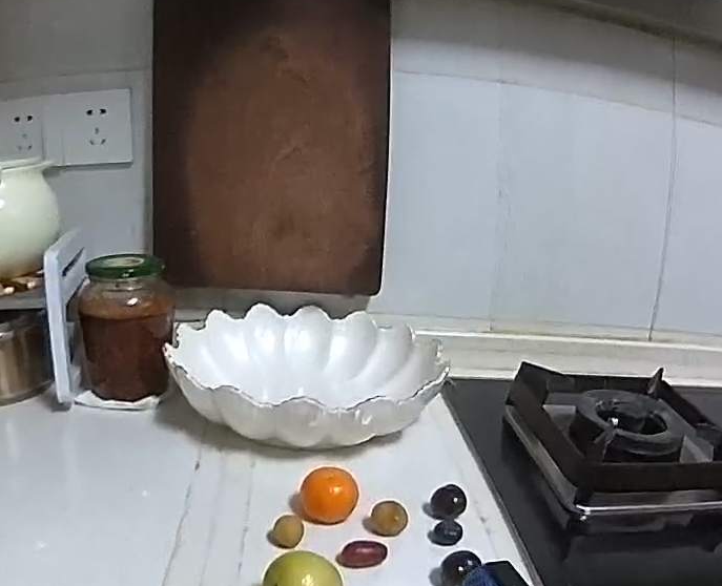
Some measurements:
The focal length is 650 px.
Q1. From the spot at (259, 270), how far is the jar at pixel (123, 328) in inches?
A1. 7.5

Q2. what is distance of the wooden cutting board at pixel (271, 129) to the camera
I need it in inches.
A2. 28.1

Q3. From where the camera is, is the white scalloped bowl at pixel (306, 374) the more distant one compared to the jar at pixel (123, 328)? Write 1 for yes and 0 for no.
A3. 1

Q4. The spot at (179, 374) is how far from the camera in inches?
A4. 22.0

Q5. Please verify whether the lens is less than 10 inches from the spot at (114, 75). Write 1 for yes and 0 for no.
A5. 0

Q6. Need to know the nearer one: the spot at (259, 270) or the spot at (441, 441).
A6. spot at (441, 441)

